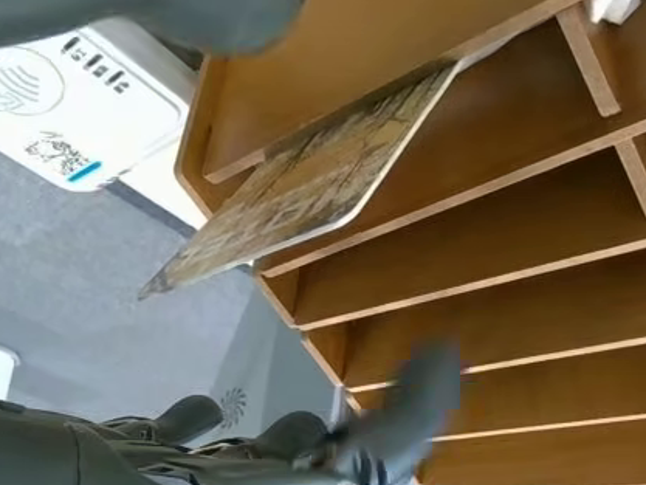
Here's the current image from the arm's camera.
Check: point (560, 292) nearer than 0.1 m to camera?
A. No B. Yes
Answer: A
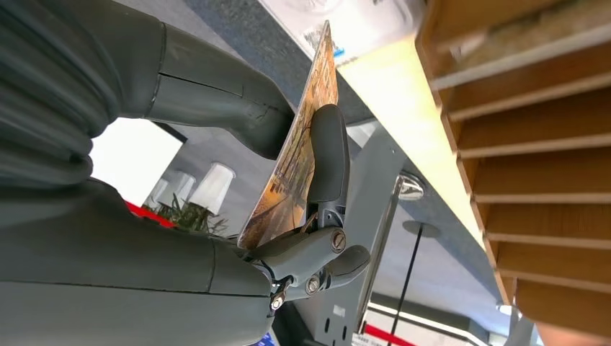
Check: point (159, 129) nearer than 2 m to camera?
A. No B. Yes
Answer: A
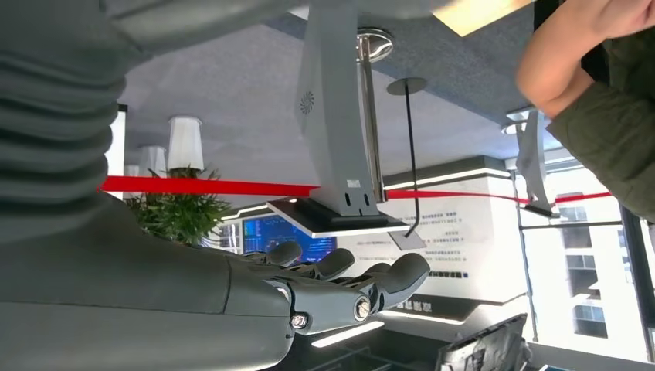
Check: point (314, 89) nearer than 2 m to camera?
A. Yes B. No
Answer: A
